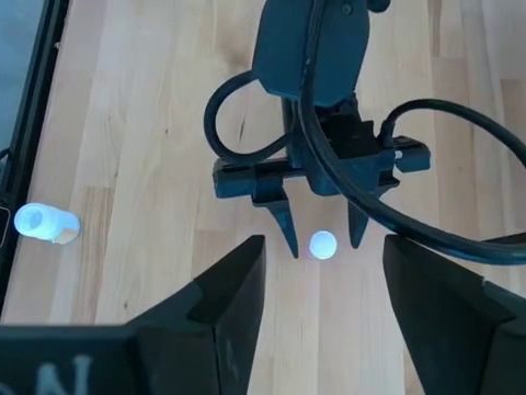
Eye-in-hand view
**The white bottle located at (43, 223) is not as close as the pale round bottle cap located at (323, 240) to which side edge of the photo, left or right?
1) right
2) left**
1

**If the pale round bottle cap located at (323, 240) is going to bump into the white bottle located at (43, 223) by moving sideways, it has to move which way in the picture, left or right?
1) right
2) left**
2

